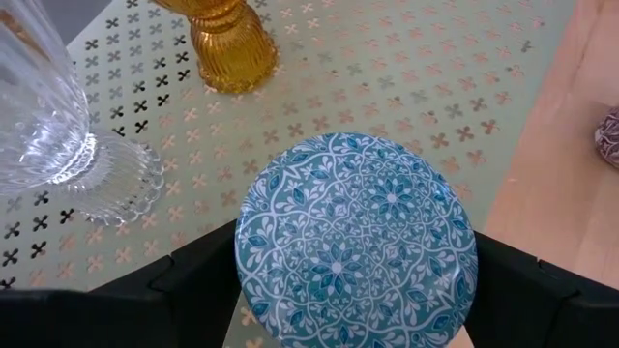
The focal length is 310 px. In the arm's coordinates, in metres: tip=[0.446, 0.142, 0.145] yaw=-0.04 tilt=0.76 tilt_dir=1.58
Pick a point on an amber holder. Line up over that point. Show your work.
Amber holder: pixel (227, 43)
Spot straight below the gripper: (341, 231)
Offset right in the picture ≈ -0.044 m
Offset up in the picture ≈ 0.077 m
Picture right, in the arm's axes = (cos(yaw), sin(yaw)) = (cos(-0.04), sin(-0.04)) = (0.999, -0.040)
Picture up, in the arm's axes = (-sin(yaw), cos(yaw)) = (0.040, 0.999)
Move = offset right · picture right + offset up · picture up = -0.044 · (0.999, -0.040) + 0.077 · (0.040, 0.999) = (-0.041, 0.079) m
Target = tip + move = (0.446, 0.142) + (-0.041, 0.079) = (0.405, 0.221) m
Length of the move = √((-0.041)² + 0.079²) = 0.089 m
Lined up to begin with (within 0.02 m)? 0.089 ≥ 0.02, so no
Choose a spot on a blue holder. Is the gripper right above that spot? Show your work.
Blue holder: pixel (357, 241)
Spot straight below the gripper: (341, 231)
Offset right in the picture ≈ 0.002 m
Offset up in the picture ≈ -0.010 m
Picture right, in the arm's axes = (cos(yaw), sin(yaw)) = (cos(-0.04), sin(-0.04)) = (0.999, -0.040)
Picture up, in the arm's axes = (-sin(yaw), cos(yaw)) = (0.040, 0.999)
Move = offset right · picture right + offset up · picture up = 0.002 · (0.999, -0.040) + (-0.010) · (0.040, 0.999) = (0.002, -0.010) m
Target = tip + move = (0.446, 0.142) + (0.002, -0.010) = (0.448, 0.132) m
Length of the move = √(0.002² + (-0.010)²) = 0.010 m
Lined up (within 0.02 m)? 0.010 < 0.02, so yes
